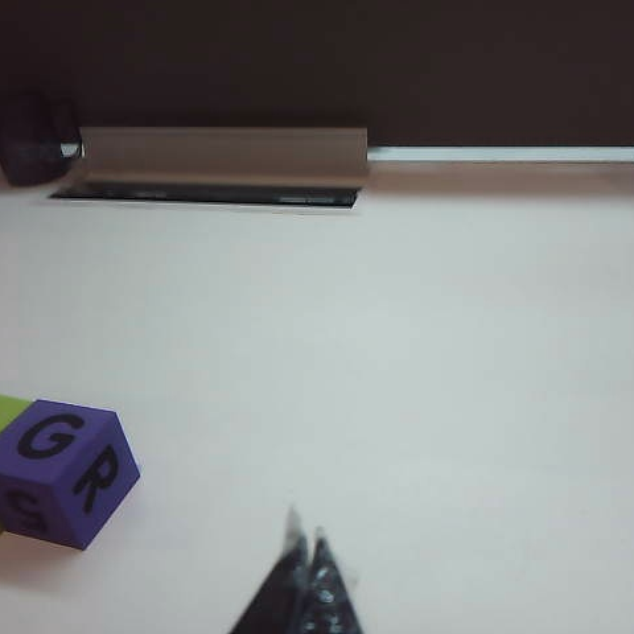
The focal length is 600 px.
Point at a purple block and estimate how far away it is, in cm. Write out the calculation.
Position in the image: (56, 474)
Edge pixels: (3, 526), (118, 419)
Size in the image = sqrt((118 - 3)^2 + (526 - 419)^2) = 157 px
Physical size: about 7.9 cm
Depth = focal length * physical size / size in the image = 600 * 7.9 / 157 = 30.2 cm
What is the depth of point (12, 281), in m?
0.552
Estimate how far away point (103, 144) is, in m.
0.766
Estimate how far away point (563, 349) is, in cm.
42.1
